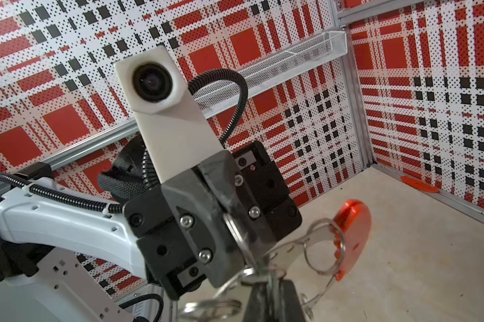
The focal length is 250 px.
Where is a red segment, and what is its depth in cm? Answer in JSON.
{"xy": [12, 142], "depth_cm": 56.6}
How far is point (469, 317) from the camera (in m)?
0.402
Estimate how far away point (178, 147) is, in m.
0.167
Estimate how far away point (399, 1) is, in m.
0.519
